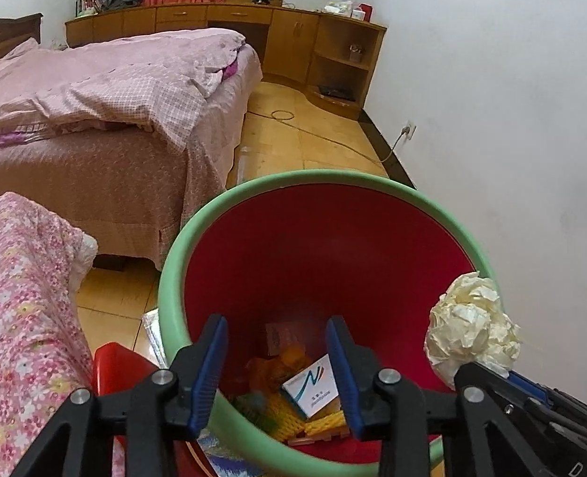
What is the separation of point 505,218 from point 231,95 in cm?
95.8

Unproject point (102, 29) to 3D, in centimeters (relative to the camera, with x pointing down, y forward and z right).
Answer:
(-218.8, 188.6, -192.2)

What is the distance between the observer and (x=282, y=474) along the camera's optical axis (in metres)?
0.095

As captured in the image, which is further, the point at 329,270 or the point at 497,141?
the point at 497,141

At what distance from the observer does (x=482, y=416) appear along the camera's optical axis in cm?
5.5

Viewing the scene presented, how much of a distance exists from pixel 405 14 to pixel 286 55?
1.286m

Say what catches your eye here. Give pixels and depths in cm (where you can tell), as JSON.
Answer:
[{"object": "bed", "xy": [72, 92], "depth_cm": 45.6}, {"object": "red stool", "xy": [129, 367], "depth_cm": 21.7}, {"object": "white card", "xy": [312, 386], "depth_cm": 28.8}, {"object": "white wall", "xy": [519, 125]}]

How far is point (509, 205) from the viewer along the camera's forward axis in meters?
0.697

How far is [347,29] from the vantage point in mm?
1820

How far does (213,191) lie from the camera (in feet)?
2.080

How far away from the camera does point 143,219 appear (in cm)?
61.2

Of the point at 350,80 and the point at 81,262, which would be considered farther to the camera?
the point at 350,80

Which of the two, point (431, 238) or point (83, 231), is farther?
point (83, 231)

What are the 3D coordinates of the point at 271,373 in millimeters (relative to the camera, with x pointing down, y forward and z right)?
(156, 309, -24)

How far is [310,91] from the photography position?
2.214 meters

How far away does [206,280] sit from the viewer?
20.0 centimetres

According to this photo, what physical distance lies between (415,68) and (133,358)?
1667mm

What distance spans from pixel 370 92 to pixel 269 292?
2.024 metres
